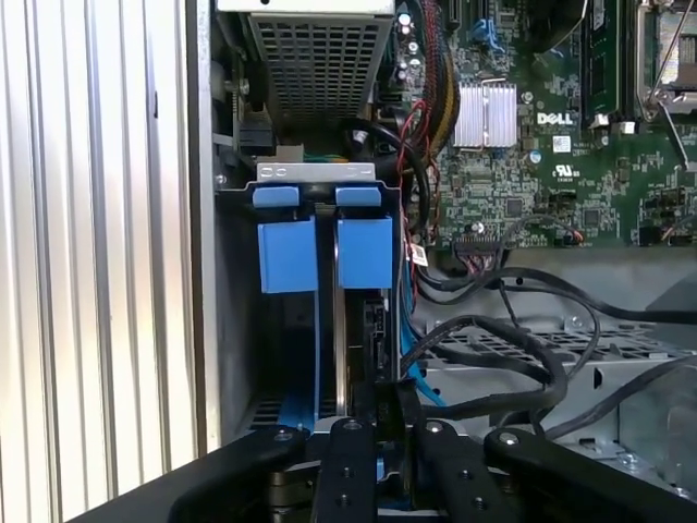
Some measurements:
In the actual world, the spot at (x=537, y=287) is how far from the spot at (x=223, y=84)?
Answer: 26.1 cm
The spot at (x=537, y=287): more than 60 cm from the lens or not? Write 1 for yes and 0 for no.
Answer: 0
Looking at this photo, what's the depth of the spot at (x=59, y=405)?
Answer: 29.5 cm
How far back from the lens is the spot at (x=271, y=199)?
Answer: 15.7 cm
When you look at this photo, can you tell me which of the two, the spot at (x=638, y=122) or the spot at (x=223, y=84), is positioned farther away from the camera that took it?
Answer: the spot at (x=638, y=122)
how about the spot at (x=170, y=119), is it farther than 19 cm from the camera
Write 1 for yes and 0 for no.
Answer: 1
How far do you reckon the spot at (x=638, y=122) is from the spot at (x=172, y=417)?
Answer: 38.5 cm
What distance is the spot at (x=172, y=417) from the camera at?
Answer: 30.3 cm
